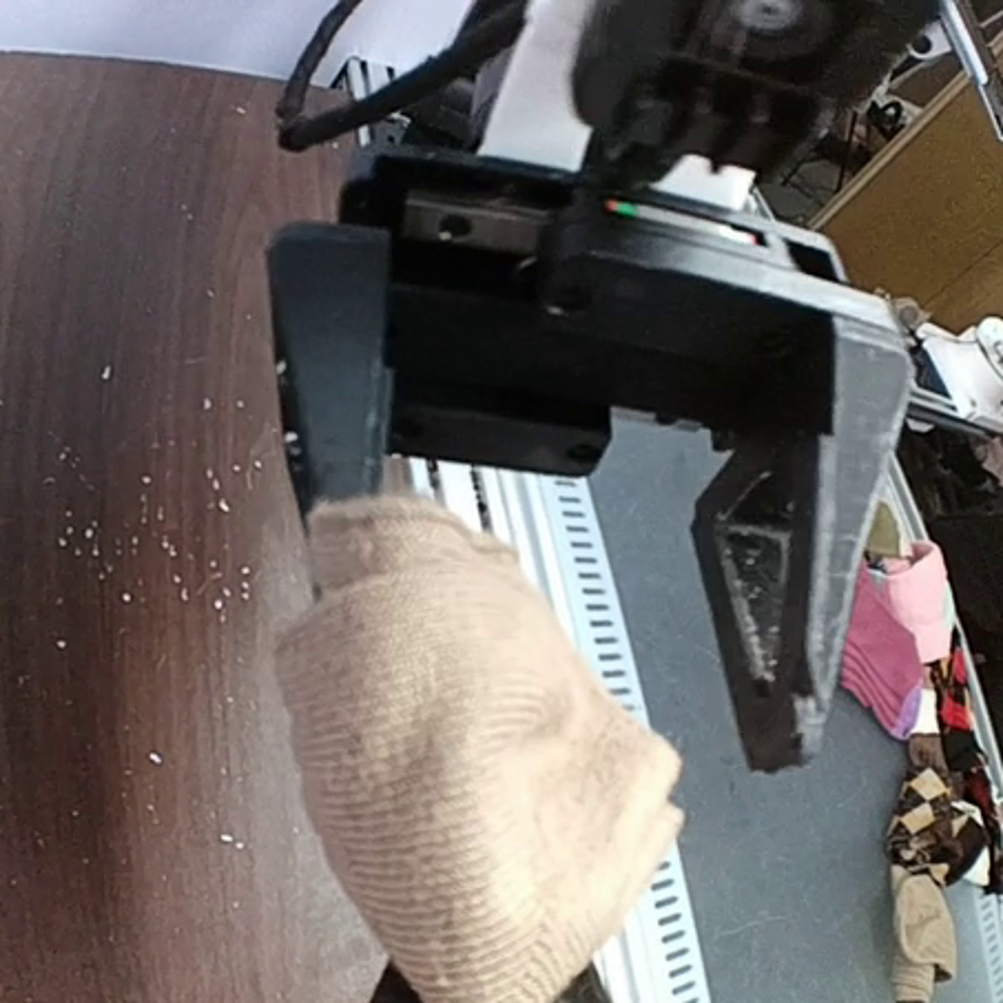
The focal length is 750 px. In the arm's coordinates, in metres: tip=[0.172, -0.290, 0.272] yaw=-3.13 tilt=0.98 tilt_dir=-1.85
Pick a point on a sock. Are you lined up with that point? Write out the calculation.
Sock: at (463, 773)
Going straight down, the gripper lands at: (490, 937)
Gap right in the picture: about -0.017 m
Gap up in the picture: about 0.016 m
Picture right, in the arm's axes = (cos(yaw), sin(yaw)) = (cos(-3.13), sin(-3.13)) = (-1.000, -0.012)
Picture up, in the arm's axes = (-sin(yaw), cos(yaw)) = (0.012, -1.000)
Move = gap right * picture right + gap up * picture up = -0.017 * (-1.000, -0.012) + 0.016 * (0.012, -1.000) = (0.017, -0.016) m
Goal = tip + move = (0.172, -0.290) + (0.017, -0.016) = (0.189, -0.306) m
Distance to move = sqrt(0.017^2 + (-0.016)^2) = 0.023 m
Lined up (within 0.02 m)? 0.023 >= 0.02, so no
